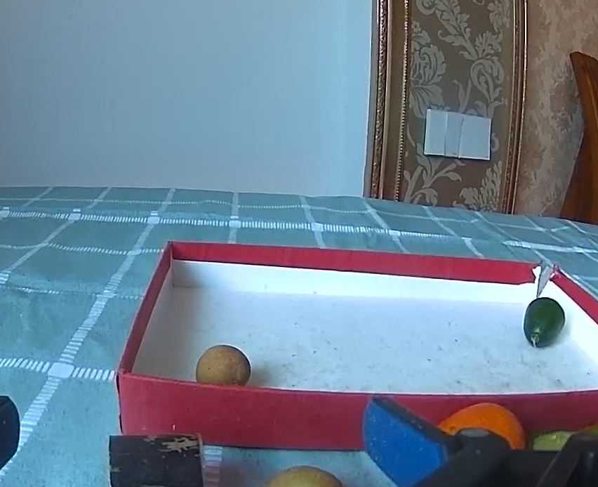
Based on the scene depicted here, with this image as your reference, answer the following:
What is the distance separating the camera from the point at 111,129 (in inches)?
33.12

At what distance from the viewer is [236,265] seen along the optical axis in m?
0.383

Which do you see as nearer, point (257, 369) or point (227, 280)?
point (257, 369)

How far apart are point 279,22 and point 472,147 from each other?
0.464 meters

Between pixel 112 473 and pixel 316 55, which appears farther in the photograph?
pixel 316 55

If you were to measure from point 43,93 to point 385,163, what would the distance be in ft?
2.043

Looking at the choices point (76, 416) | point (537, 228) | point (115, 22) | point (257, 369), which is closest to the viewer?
point (76, 416)

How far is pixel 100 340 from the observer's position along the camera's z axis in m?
0.298

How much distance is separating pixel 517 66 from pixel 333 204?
0.656m

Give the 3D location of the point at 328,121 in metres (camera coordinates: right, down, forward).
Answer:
(0.060, -0.225, 0.956)

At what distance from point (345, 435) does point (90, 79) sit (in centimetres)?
78.5

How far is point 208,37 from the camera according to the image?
2.797ft

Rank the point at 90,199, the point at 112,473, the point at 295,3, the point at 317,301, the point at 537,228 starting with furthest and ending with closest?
the point at 295,3 > the point at 537,228 > the point at 90,199 > the point at 317,301 > the point at 112,473

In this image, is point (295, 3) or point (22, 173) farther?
point (295, 3)

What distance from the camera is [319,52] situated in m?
0.915

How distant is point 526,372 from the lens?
0.309 meters

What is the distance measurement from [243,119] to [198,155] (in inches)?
4.11

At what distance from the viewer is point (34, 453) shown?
0.191 m

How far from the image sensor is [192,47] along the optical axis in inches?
33.46

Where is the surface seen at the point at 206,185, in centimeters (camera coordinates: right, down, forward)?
(-16.4, -10.5, 92.1)

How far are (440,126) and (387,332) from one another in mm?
751

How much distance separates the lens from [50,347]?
0.280m

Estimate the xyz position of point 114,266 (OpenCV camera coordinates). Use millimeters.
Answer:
(-152, 19, 416)
